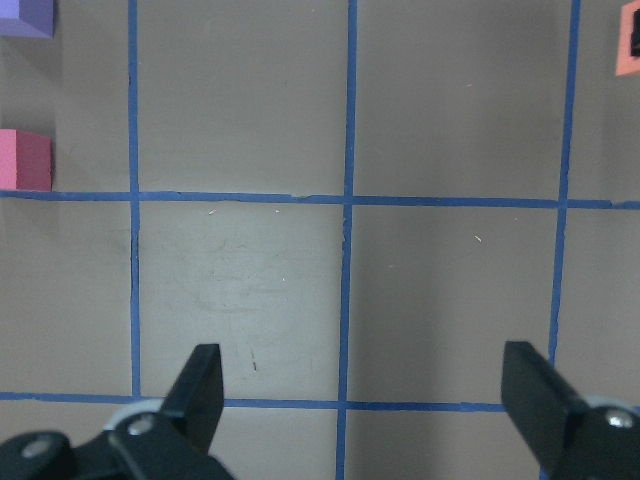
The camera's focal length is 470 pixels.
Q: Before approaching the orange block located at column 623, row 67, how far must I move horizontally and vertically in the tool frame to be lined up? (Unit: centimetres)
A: 23.9 cm to the right, then 13.3 cm up
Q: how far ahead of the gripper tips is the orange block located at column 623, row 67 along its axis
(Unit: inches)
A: 11.2 in
